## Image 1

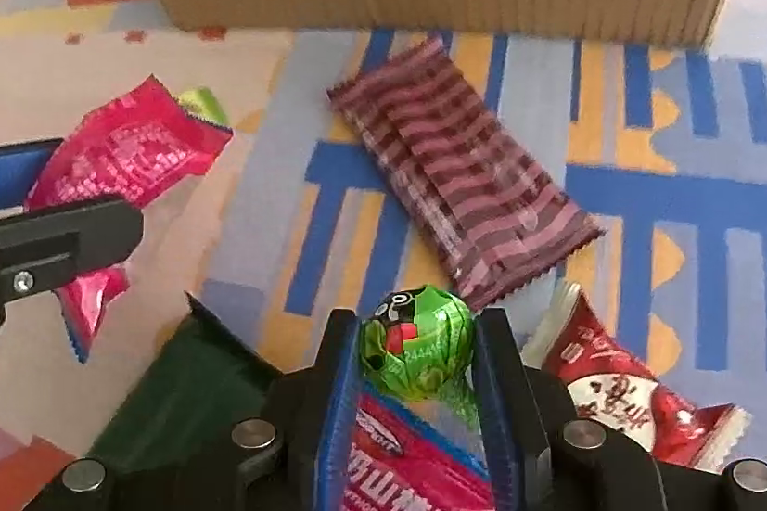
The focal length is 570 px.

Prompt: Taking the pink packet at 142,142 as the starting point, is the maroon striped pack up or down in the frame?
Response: down

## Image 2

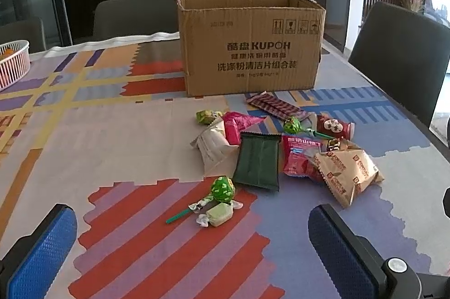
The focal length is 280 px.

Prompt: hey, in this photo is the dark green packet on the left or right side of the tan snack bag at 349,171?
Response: left

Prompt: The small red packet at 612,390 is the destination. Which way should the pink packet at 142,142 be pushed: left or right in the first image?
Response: right

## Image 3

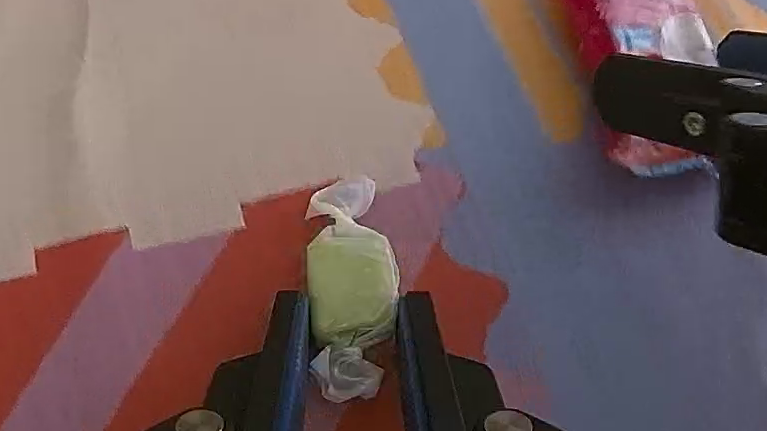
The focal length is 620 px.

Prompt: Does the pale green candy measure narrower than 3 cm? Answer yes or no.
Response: yes

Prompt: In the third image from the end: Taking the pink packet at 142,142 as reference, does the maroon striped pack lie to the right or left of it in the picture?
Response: right

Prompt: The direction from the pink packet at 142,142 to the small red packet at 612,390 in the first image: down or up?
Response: down

